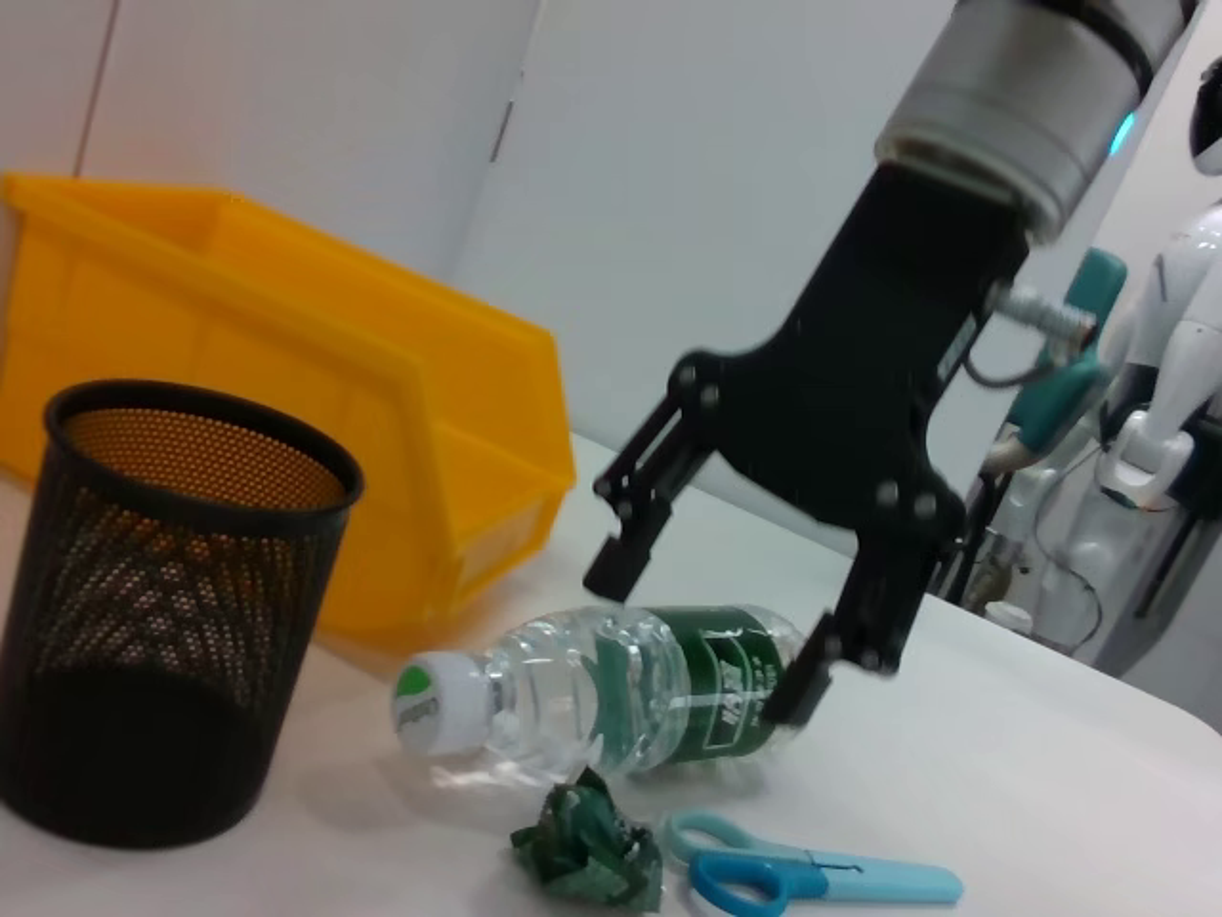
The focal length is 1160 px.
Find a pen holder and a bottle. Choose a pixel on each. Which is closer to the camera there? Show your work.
Pen holder: pixel (161, 610), depth ≈ 29.5 cm
Bottle: pixel (611, 688), depth ≈ 39.5 cm
Comparison: 29.5 < 39.5
Closer to the camera: pen holder
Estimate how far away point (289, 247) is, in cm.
55.9
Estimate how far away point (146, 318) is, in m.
0.440
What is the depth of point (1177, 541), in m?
1.892
